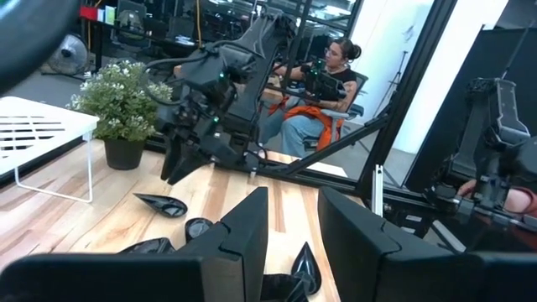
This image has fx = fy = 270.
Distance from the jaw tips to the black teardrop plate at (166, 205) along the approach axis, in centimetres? 34.0 cm
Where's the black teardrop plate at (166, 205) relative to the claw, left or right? left
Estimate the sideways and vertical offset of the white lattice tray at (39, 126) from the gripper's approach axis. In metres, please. 0.318 m to the left, 0.032 m down
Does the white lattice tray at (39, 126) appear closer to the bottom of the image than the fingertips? no
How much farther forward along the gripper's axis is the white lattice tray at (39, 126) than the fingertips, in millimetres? 251 mm
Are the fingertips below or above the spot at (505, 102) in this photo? below
